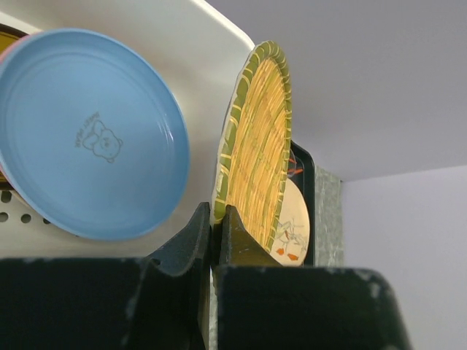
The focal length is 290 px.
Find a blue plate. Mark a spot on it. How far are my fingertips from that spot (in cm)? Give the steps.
Where the fingertips would meet: at (221, 210), depth ≈ 14.9 cm
Blue plate: at (95, 147), depth ≈ 27.3 cm
Ahead = object depth − fingertip depth = 27.3 − 14.9 = 12.4 cm
Right of the fingertips ≈ -12.6 cm
Down from the fingertips ≈ -4.6 cm
Straight-line distance = √(ahead² + right² + down²) = √(12.4² + (-12.6)² + (-4.6)²) = 18.3 cm
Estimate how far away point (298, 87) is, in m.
0.488
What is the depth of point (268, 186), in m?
0.236
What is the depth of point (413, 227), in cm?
78.1
